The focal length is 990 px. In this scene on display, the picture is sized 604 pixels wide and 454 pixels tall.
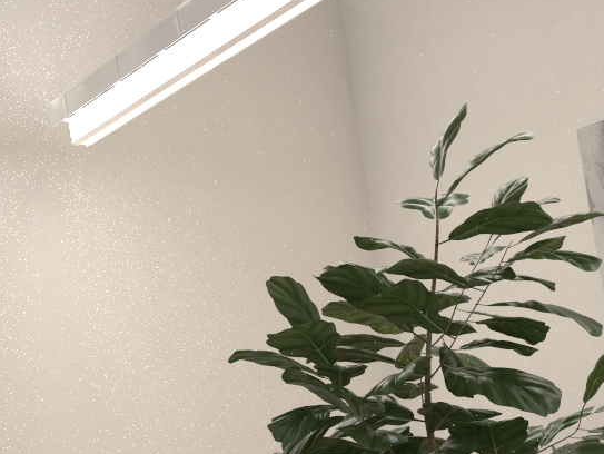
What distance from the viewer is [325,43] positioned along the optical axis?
4.42 meters

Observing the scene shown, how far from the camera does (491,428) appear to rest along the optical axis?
1.05 metres

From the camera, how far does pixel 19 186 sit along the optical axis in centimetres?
330

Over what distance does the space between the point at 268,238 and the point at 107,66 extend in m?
1.33

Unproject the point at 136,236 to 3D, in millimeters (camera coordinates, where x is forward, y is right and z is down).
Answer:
(3560, -603, 33)

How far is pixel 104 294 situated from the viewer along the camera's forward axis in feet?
11.2

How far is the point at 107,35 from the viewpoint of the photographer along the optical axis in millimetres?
3679

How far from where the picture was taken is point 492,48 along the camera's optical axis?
3.89 m

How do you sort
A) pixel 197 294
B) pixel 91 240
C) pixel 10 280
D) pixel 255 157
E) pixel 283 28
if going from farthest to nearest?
pixel 283 28, pixel 255 157, pixel 197 294, pixel 91 240, pixel 10 280

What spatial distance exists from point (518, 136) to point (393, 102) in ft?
10.4

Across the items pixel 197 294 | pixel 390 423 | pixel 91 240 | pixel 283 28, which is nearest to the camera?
pixel 390 423

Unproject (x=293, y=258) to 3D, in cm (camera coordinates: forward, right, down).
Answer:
(402, -4, 13)

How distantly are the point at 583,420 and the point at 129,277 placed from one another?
5.50 feet

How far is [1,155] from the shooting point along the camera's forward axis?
3285 mm

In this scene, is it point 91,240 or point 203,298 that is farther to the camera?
point 203,298

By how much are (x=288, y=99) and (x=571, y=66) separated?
115 cm

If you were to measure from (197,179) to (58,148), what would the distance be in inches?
23.2

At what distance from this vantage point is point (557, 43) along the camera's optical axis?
3.67m

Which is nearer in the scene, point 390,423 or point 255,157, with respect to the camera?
point 390,423

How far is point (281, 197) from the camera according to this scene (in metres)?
4.06

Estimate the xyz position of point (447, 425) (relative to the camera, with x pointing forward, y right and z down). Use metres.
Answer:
(1.13, 0.16, 0.23)

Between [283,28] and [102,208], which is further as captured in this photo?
[283,28]

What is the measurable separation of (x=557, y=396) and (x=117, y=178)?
2.70 m
